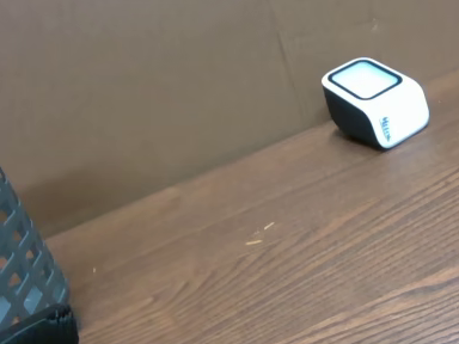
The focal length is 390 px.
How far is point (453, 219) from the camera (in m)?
0.354
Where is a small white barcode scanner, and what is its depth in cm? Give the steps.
Position in the image: (374, 97)
Endpoints: (336, 123), (413, 80)
Apparent size = sqrt((413 - 336)^2 + (123 - 80)^2) = 88 px
Actual size: about 11.6 cm
Distance from the camera = focal length * actual size / apparent size = 390 * 11.6 / 88 = 51.4 cm
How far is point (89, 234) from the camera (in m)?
0.576
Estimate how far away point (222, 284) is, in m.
0.382
